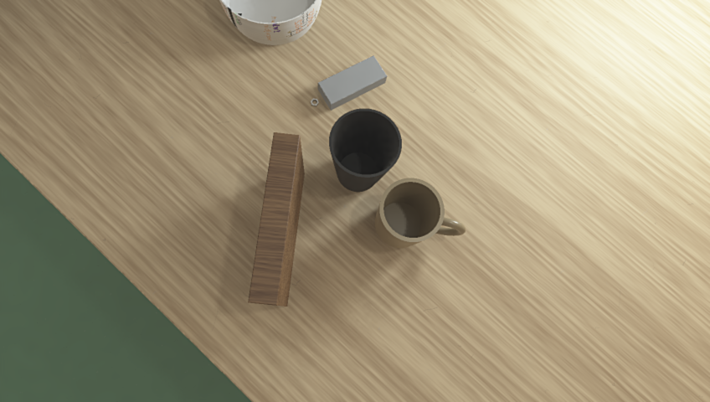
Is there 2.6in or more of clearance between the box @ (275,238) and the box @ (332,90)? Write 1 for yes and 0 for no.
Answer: 1
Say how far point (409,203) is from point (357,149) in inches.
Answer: 3.9in
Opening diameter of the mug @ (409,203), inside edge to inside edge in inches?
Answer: 2.5in
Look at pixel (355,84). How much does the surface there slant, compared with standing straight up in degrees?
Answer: 90°
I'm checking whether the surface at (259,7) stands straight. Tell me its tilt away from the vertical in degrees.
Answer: 90°
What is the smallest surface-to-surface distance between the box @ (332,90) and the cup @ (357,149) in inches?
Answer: 2.5in
